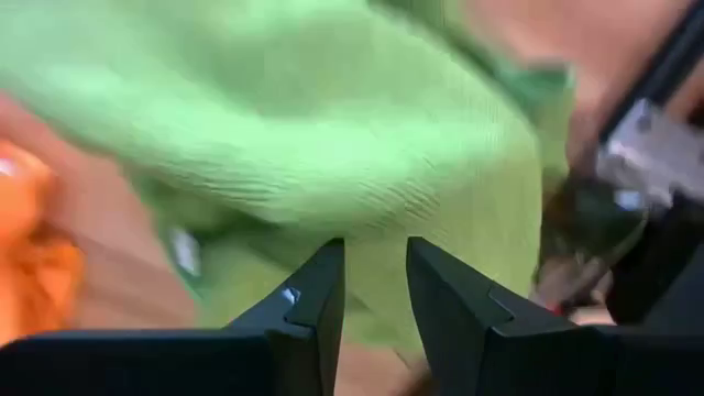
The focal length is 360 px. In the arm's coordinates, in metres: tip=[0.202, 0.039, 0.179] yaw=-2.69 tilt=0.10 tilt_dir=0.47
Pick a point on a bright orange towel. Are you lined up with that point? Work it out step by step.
Bright orange towel: at (40, 256)
Where the gripper would land: (386, 134)
Error right in the picture ≈ -0.301 m
Error up in the picture ≈ -0.109 m
Picture right, in the arm's axes = (cos(yaw), sin(yaw)) = (cos(-2.69), sin(-2.69)) = (-0.900, -0.436)
Picture up, in the arm's axes = (-sin(yaw), cos(yaw)) = (0.436, -0.900)
Move = error right · picture right + error up · picture up = -0.301 · (-0.900, -0.436) + (-0.109) · (0.436, -0.900) = (0.223, 0.229) m
Target = tip + move = (0.202, 0.039) + (0.223, 0.229) = (0.425, 0.268) m
Distance to move = √(0.223² + 0.229²) = 0.320 m
Lined up (within 0.02 m)? 0.320 ≥ 0.02, so no
